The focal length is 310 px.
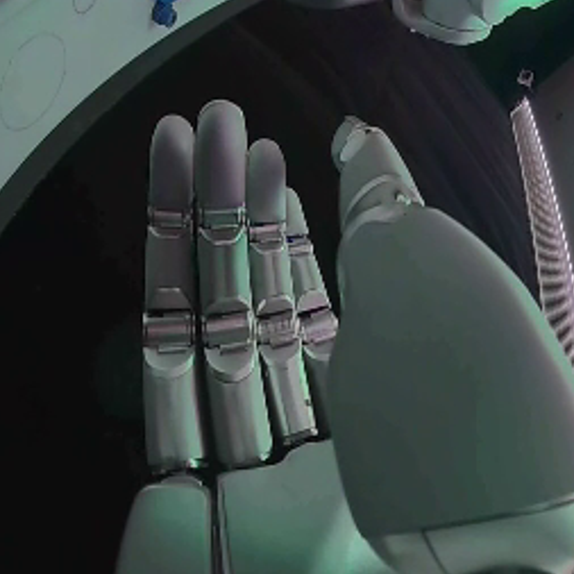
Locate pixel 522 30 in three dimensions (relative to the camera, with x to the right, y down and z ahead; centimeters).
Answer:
(194.2, -181.9, 171.3)

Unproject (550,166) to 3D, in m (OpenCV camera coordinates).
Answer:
(1.831, -0.682, 1.540)

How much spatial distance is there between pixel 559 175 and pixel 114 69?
2.335 meters

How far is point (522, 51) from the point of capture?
1.792m

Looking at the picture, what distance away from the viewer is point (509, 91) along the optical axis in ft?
6.573

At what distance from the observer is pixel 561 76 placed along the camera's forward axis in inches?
65.03

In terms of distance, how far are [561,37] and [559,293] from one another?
2109 mm

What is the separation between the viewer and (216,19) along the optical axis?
1.376ft

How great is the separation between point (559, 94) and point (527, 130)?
42.9 centimetres

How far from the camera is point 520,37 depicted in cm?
175.0

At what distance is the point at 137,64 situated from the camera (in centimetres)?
31.9

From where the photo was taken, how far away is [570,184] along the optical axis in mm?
1310

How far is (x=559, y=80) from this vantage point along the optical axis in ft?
5.493

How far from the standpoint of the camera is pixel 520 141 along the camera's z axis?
1877 mm

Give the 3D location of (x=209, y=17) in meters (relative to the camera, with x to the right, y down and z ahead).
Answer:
(-0.138, -0.320, 0.398)
